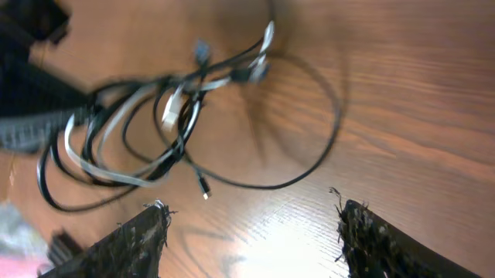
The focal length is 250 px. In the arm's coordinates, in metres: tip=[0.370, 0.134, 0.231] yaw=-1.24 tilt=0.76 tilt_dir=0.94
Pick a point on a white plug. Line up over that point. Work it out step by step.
White plug: pixel (174, 103)
Where the gripper would land: (341, 197)
Error right in the picture ≈ -0.086 m
Error up in the picture ≈ 0.075 m
Picture right, in the arm's axes = (cos(yaw), sin(yaw)) = (cos(-1.24), sin(-1.24)) = (0.325, -0.946)
Picture up, in the arm's axes = (-sin(yaw), cos(yaw)) = (0.946, 0.325)
Move = error right × picture right + error up × picture up = -0.086 × (0.325, -0.946) + 0.075 × (0.946, 0.325) = (0.043, 0.106) m
New position = tip + move = (0.370, 0.134) + (0.043, 0.106) = (0.413, 0.240) m
Distance to move = √(0.043² + 0.106²) = 0.114 m
Lined up already (within 0.02 m)? 0.114 ≥ 0.02, so no
